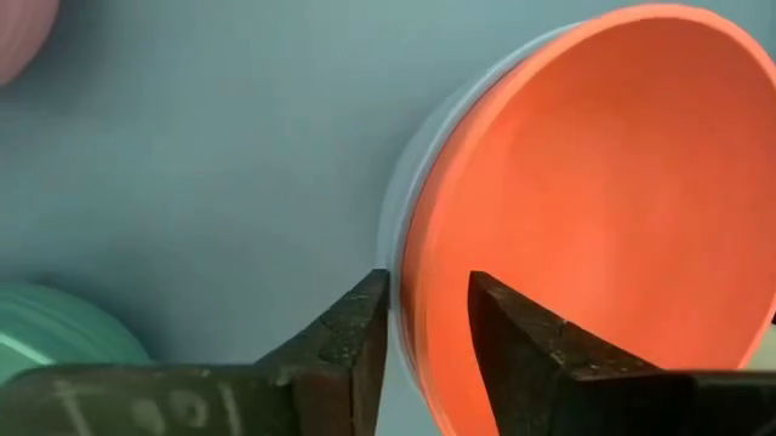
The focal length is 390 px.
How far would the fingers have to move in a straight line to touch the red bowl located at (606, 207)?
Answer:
4.7 in
